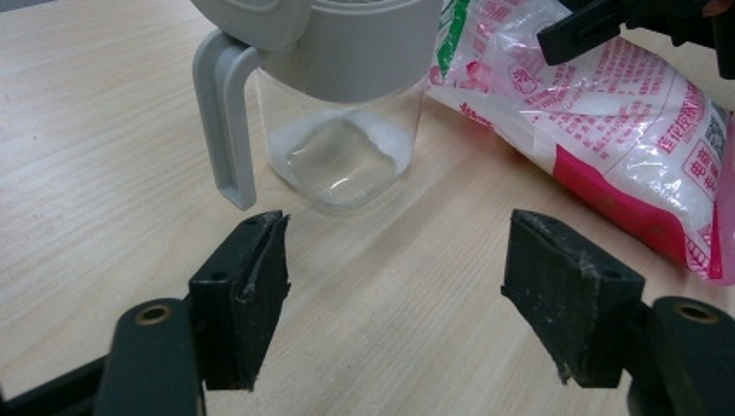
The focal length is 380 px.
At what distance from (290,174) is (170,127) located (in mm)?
103

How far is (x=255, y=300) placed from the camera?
0.244 ft

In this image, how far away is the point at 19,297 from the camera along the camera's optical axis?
0.158 metres

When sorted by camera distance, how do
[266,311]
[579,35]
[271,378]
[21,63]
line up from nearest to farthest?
[266,311]
[271,378]
[579,35]
[21,63]

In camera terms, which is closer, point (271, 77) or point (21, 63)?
point (271, 77)

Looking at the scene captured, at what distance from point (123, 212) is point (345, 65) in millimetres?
141

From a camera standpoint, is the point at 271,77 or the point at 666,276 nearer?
the point at 271,77

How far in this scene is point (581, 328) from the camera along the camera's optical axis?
72 mm

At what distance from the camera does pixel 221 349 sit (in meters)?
0.069

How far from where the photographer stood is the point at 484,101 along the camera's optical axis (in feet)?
0.692

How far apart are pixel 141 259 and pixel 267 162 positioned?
8.6 cm

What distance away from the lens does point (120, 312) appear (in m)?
0.157

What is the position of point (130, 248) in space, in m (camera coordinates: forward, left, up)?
(0.179, 0.113, -0.019)

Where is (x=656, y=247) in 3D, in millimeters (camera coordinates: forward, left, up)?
(192, -148, -20)

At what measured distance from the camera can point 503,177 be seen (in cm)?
23.2

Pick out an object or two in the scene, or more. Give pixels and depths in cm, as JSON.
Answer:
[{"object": "jar", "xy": [347, 113], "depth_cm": 15.7}]

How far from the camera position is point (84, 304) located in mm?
158

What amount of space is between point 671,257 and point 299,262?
0.609 feet
